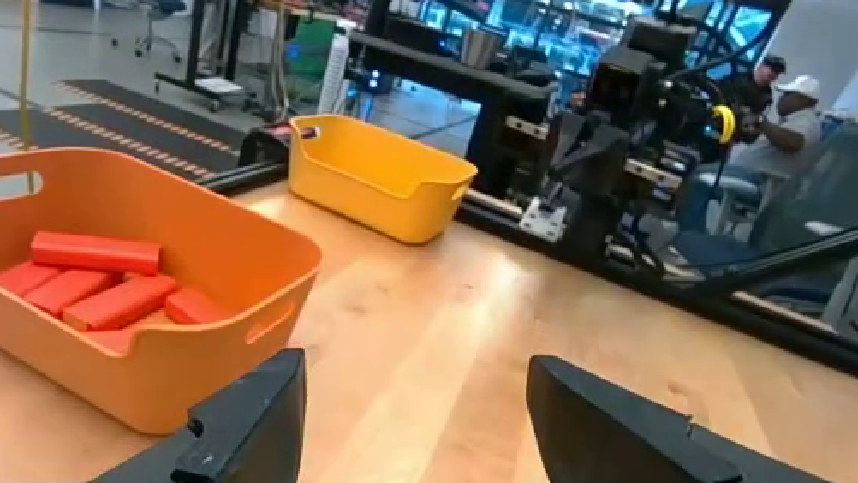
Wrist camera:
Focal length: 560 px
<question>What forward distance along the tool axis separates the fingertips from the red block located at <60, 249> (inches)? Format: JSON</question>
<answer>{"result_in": 9.6}</answer>
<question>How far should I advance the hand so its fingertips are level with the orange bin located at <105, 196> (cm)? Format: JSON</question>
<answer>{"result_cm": 29.5}</answer>
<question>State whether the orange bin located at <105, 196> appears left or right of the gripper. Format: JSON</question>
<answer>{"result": "left"}</answer>
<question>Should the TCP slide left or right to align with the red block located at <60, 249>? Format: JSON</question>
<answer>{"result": "left"}</answer>
